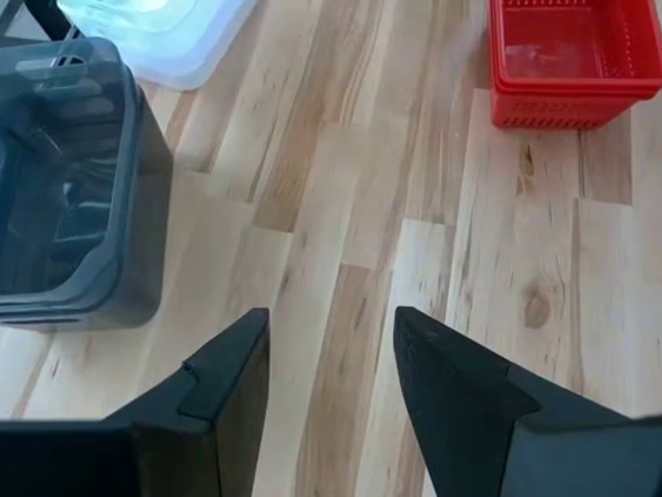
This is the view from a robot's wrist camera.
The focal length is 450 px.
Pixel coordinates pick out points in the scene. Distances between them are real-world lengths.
**Question:** So how far is point (x=210, y=330) from point (x=429, y=213)?
**Answer:** 20.8 cm

**Question:** Estimate how far from the lens point (x=353, y=352) is.
**Answer:** 34.6 cm

**Question:** Find the depth of point (x=210, y=330).
**Answer:** 35.9 cm

**Question:** how far away is point (x=541, y=399) from the camera in this shot
**Answer:** 6.5 cm

**Question:** i need the depth for point (x=429, y=213)
**Answer:** 38.7 cm

**Question:** Find how much deeper point (x=225, y=100) is than point (x=526, y=314) in this image.
**Answer:** 9.4 cm

**Question:** Now find how far point (x=541, y=399) is from point (x=311, y=409).
**Answer:** 28.9 cm

**Question:** distance between point (x=353, y=352) and point (x=526, y=314)?
**Answer:** 13.5 cm

